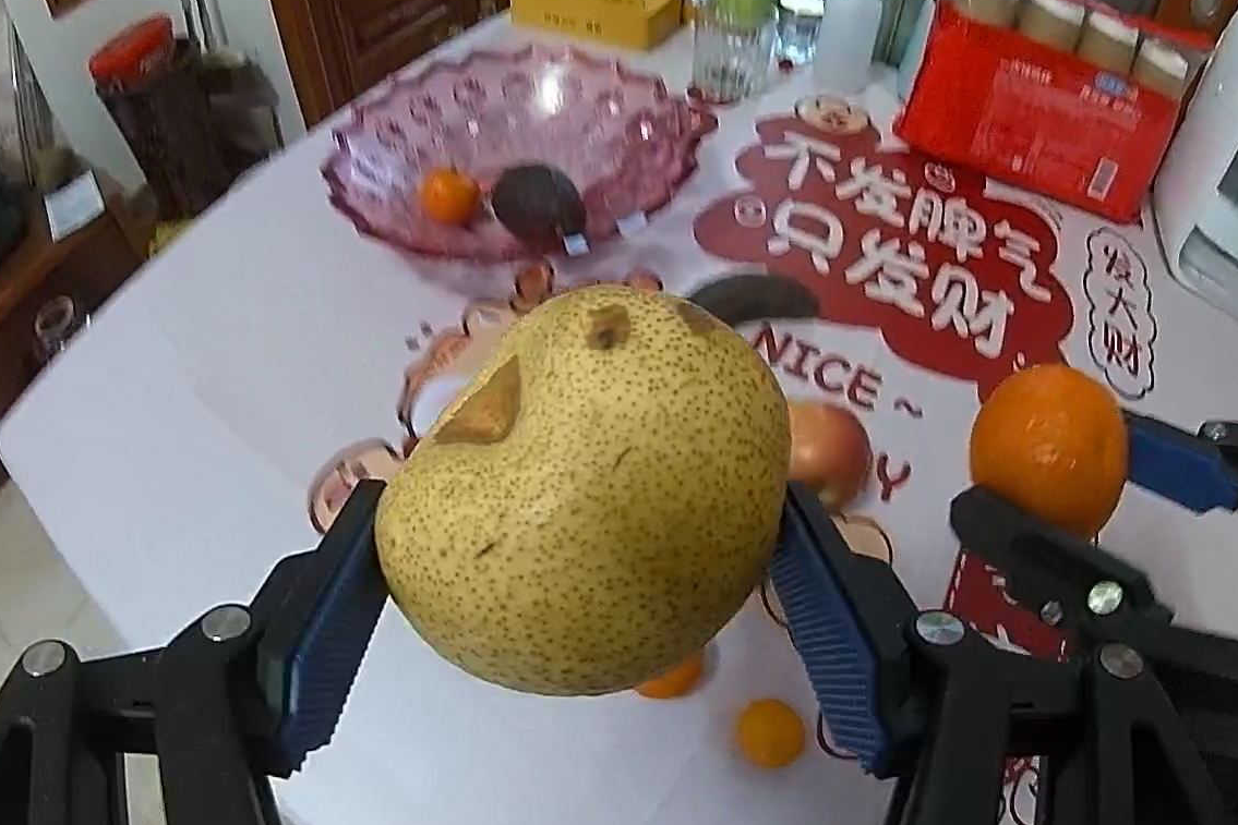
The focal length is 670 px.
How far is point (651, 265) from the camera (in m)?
0.48
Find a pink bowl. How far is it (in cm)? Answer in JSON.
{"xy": [490, 111], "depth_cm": 56.2}
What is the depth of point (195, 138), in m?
1.29
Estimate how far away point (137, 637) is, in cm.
29.9
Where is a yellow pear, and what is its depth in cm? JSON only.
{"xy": [580, 519], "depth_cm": 8.3}
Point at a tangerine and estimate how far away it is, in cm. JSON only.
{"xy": [1047, 436], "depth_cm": 12.1}
